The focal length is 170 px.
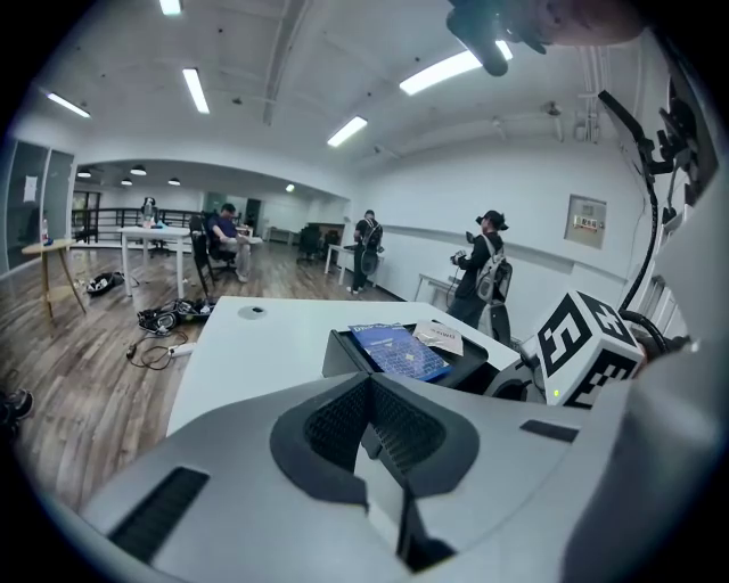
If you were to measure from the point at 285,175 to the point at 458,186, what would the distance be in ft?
11.862

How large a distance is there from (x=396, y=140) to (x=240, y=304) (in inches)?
153.61

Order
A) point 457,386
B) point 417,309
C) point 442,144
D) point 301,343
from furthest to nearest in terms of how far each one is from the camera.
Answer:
point 442,144 > point 417,309 > point 301,343 > point 457,386

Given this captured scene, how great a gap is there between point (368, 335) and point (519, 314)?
2.409 m

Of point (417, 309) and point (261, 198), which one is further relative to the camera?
point (261, 198)

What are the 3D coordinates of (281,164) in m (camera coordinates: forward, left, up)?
(3.168, 1.916, 2.842)

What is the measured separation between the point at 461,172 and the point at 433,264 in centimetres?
158.8

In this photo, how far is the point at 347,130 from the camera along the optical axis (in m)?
2.261

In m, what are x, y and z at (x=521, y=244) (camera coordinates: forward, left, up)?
(1.670, -1.910, 0.562)

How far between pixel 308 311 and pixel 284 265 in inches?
148.73

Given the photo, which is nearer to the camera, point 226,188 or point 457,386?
point 457,386

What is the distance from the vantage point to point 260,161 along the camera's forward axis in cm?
289.4

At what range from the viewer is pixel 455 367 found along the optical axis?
217mm

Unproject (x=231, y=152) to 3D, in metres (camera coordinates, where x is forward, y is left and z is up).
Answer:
(2.467, 2.826, 2.896)

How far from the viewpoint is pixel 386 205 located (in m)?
3.568

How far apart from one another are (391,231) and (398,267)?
0.801 metres

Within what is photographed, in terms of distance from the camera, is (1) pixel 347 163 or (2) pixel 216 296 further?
(1) pixel 347 163

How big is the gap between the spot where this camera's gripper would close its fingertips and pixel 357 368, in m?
0.066

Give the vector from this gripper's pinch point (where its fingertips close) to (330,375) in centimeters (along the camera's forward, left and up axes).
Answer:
(10.8, 5.6, -6.3)

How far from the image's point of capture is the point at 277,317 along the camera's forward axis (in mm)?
367

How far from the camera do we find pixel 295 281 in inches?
115.96

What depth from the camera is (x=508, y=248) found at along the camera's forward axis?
181.4 centimetres

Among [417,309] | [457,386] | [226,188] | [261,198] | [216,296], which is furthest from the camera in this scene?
[261,198]

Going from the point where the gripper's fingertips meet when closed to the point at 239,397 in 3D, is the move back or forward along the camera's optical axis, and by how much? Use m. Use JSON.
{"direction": "forward", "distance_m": 0.051}

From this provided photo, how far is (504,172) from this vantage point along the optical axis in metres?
1.708

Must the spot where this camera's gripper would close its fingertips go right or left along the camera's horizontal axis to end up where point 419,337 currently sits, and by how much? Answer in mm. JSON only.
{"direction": "right", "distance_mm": 78}

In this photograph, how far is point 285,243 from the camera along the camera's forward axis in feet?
16.476
